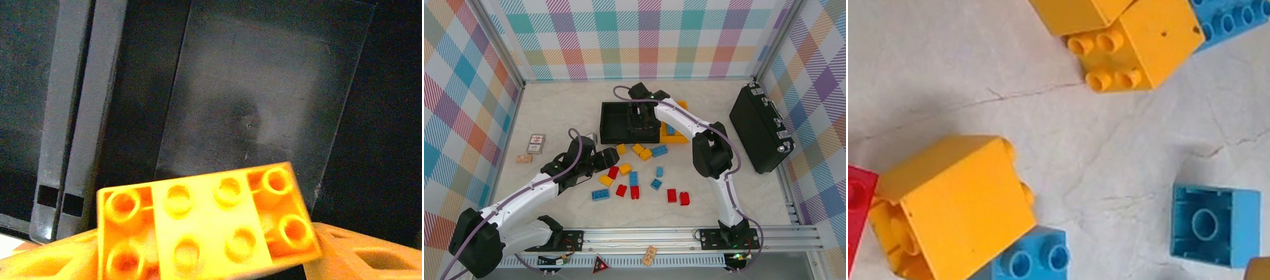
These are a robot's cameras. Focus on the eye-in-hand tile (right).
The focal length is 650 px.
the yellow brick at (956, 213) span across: 2.0 inches
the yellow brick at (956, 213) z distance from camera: 7.4 inches
